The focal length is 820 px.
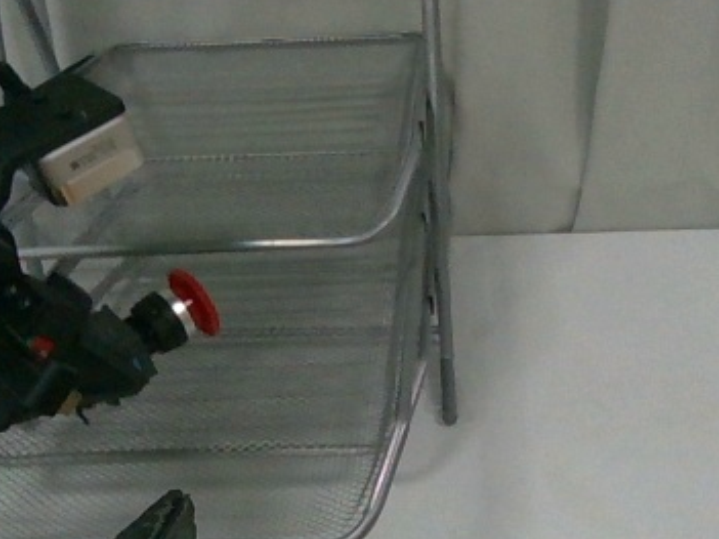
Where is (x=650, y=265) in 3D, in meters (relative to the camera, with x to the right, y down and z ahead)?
(0.252, -0.004, 0.687)

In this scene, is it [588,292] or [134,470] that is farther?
[588,292]

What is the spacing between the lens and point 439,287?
0.514 meters

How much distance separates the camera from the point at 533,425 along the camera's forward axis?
0.514 meters

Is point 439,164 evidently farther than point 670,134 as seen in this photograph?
No

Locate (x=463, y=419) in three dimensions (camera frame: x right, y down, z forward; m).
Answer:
(0.069, 0.098, 0.525)

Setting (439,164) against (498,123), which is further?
(498,123)

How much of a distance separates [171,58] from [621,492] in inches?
18.57

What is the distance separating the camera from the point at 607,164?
700 mm

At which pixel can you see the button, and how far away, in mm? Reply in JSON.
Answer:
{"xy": [193, 300], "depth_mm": 397}

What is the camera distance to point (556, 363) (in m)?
0.572

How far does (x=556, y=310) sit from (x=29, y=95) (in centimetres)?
42.6

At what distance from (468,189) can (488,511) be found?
0.348m

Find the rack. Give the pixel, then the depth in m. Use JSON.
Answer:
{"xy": [287, 97], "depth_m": 0.673}

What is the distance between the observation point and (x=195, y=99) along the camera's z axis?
2.231 feet

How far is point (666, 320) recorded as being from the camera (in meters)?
0.612

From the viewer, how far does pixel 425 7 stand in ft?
1.617

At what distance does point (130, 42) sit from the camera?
66.5 centimetres
